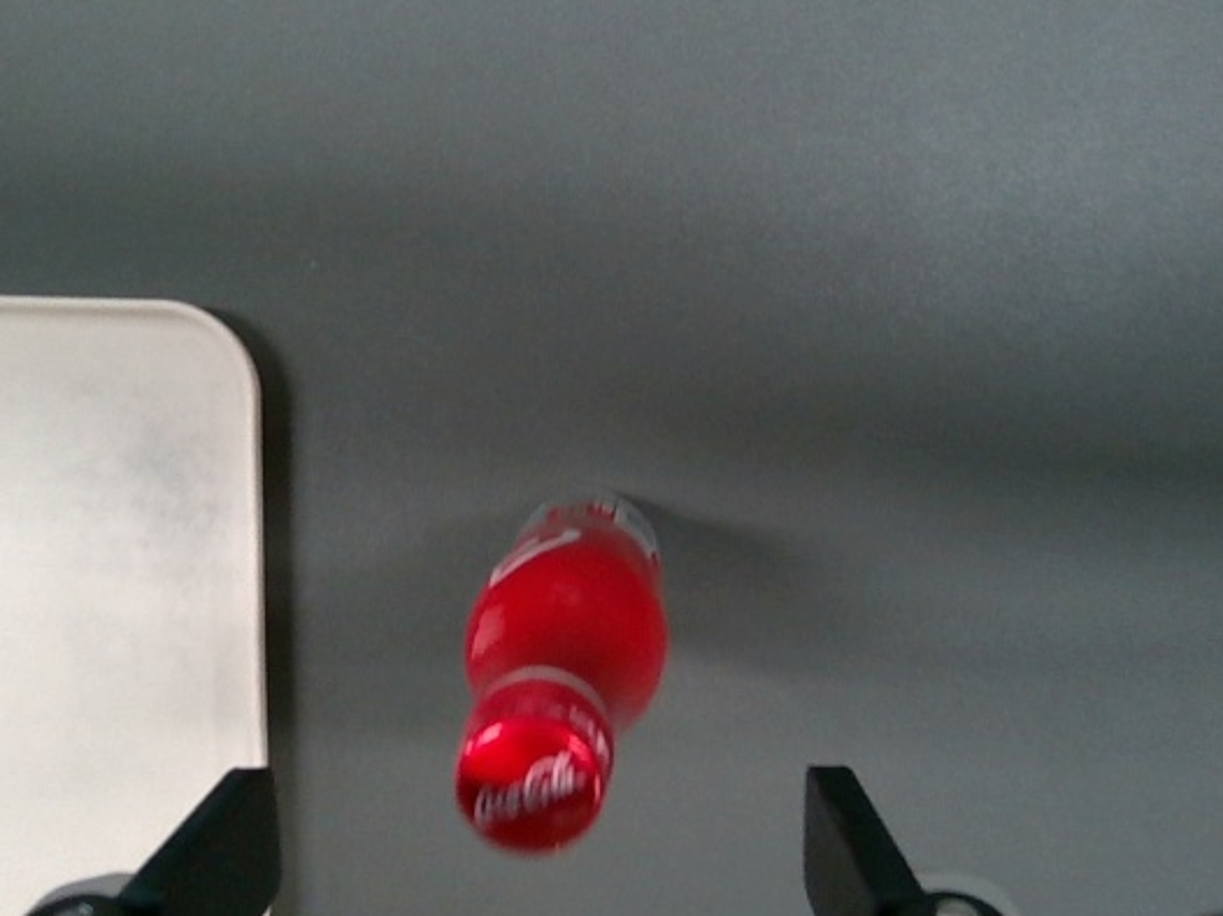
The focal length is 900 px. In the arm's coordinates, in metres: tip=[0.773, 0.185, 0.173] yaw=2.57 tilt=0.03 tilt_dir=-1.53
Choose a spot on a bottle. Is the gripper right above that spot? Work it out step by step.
Bottle: pixel (563, 649)
Spot straight below the gripper: (531, 785)
Error right in the image ~ 0.004 m
Error up in the image ~ 0.012 m
Image right, in the arm's axes = (cos(yaw), sin(yaw)) = (cos(2.57), sin(2.57)) = (-0.841, 0.541)
Image up, in the arm's axes = (-sin(yaw), cos(yaw)) = (-0.541, -0.841)
Move = error right * image right + error up * image up = 0.004 * (-0.841, 0.541) + 0.012 * (-0.541, -0.841) = (-0.010, -0.008) m
Goal = tip + move = (0.773, 0.185) + (-0.010, -0.008) = (0.763, 0.177) m
Length of the move = sqrt((-0.010)**2 + (-0.008)**2) = 0.013 m
Lined up (within 0.02 m)? 0.013 < 0.02, so yes
